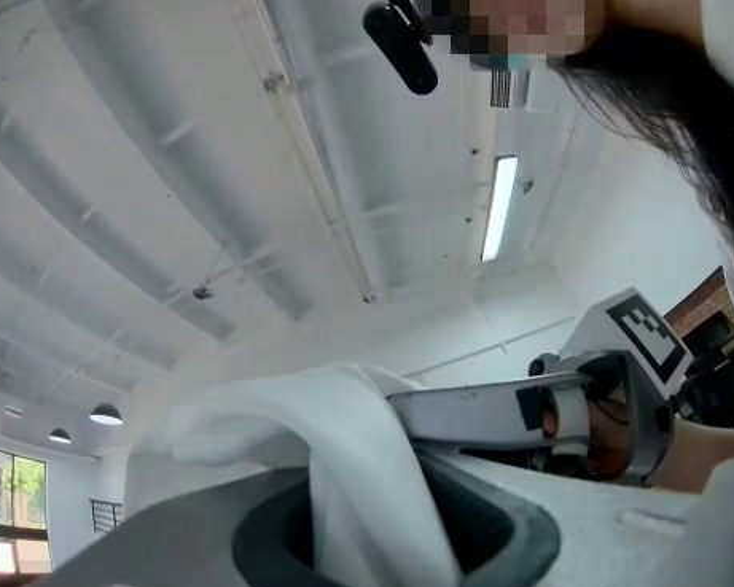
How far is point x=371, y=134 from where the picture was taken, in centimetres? 197.6 centimetres
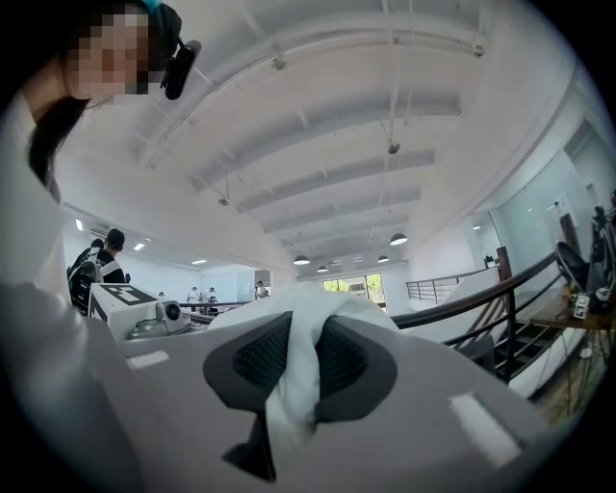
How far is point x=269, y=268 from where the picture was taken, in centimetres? 536.2 centimetres
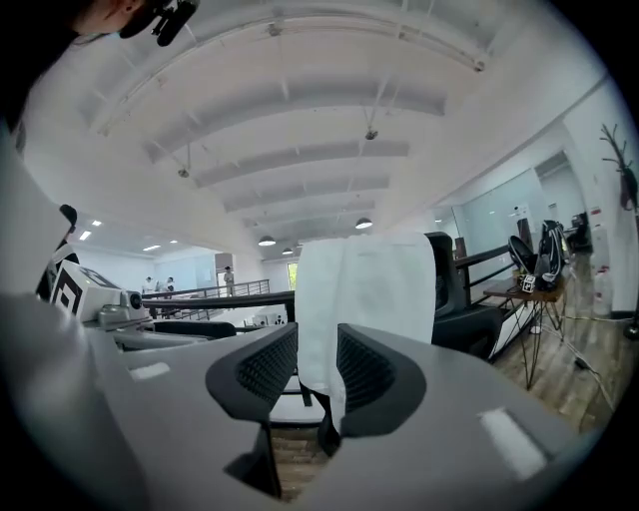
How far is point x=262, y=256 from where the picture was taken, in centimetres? 675.1 centimetres
